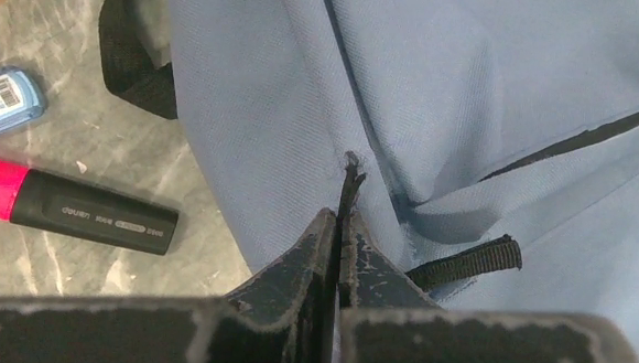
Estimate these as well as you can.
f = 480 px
Operator: Taking the spot at (355, 221) as the reference, how far behind it is the pink-capped highlighter at (49, 206) in depth?
Robot: Behind the spot at (355, 221), at a greater camera distance, sits the pink-capped highlighter at (49, 206), by 5 inches.
Operator: Taking the spot at (193, 93) as the reference, how far behind it is the spot at (187, 193) in depth?
Robot: Behind the spot at (193, 93), at a greater camera distance, sits the spot at (187, 193), by 3 inches.
Operator: Taking the spot at (310, 301) as the reference, how far behind it is the spot at (258, 52) in depth?
Robot: Behind the spot at (310, 301), at a greater camera distance, sits the spot at (258, 52), by 4 inches.
Operator: Taking the spot at (437, 204) as the reference, how far behind it is the spot at (567, 72) in depth?
Robot: Behind the spot at (437, 204), at a greater camera distance, sits the spot at (567, 72), by 2 inches.
